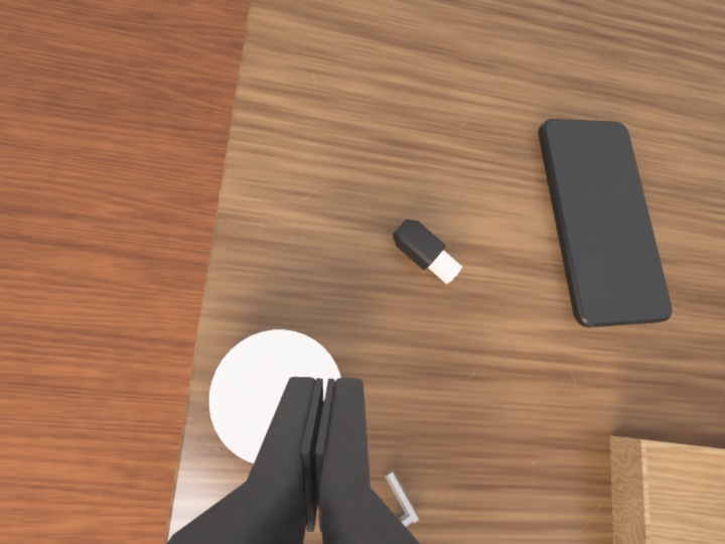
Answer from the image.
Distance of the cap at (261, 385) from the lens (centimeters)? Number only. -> 20.5
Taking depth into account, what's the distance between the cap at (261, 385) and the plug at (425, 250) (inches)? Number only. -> 4.5
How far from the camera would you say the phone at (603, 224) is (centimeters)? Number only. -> 29.1
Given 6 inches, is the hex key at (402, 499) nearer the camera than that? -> no
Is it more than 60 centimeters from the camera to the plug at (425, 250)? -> no
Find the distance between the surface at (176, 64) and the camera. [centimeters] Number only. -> 114.8
